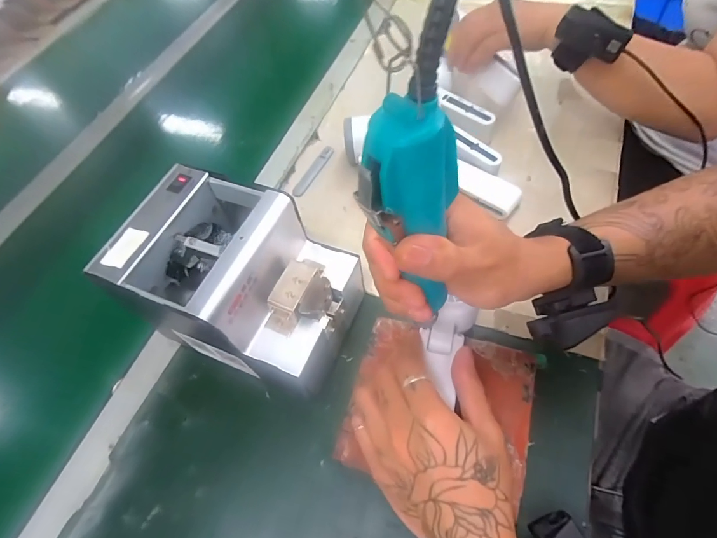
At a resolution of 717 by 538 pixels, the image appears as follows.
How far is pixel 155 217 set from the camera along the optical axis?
325 millimetres

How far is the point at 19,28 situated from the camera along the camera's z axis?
0.83 meters

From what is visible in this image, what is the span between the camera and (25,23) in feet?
2.74

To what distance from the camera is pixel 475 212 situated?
24.0 cm

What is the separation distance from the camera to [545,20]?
46.1 centimetres

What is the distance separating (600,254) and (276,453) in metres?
0.31

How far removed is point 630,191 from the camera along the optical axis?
0.67 m

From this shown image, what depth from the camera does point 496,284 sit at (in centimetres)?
24.6

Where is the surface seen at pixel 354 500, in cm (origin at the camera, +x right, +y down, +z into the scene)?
(-0.3, 19.5, 33.2)

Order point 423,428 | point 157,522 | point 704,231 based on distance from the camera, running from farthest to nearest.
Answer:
point 157,522 > point 704,231 > point 423,428

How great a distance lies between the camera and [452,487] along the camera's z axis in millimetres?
249

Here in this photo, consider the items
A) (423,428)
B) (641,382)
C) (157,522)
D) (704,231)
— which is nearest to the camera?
(423,428)

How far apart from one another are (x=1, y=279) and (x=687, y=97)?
2.833 feet

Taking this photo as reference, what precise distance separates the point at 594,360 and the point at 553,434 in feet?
0.26

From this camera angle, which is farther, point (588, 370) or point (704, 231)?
point (588, 370)

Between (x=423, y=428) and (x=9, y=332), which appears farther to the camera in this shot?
(x=9, y=332)

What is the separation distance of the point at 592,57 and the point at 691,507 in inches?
18.11

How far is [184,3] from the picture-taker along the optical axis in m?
1.28

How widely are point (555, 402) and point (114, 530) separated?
0.40 m

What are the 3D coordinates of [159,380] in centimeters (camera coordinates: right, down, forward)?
(-20.2, 11.3, 39.8)

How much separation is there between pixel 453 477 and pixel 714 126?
1.561 ft

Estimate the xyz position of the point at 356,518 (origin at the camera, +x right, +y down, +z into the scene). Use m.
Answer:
(-0.002, 0.206, 0.324)

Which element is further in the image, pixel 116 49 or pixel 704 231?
pixel 116 49
